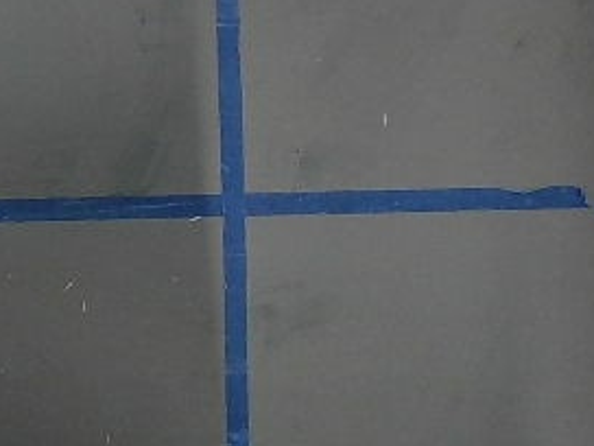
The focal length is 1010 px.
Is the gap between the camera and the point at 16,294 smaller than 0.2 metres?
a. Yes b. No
b
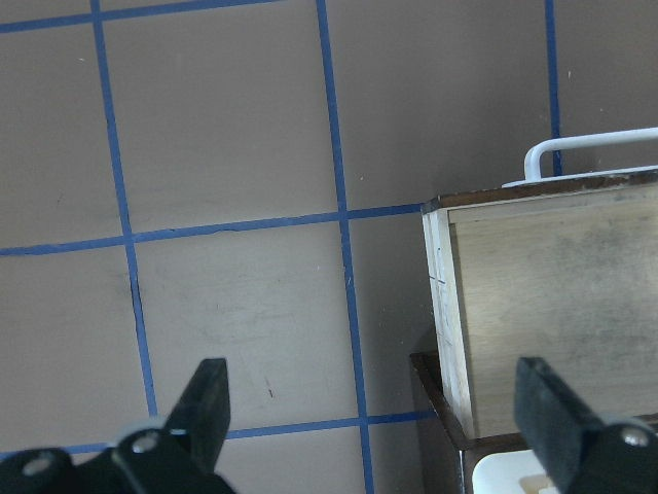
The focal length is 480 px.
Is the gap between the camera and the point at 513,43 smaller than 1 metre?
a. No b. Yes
b
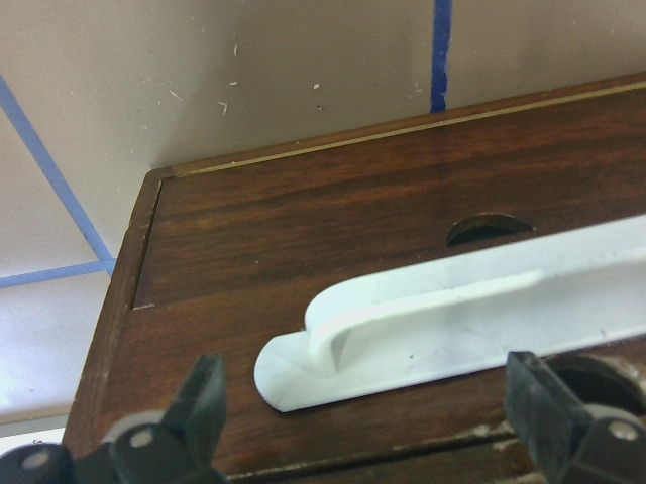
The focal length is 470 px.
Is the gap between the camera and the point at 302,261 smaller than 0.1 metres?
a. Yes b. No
b
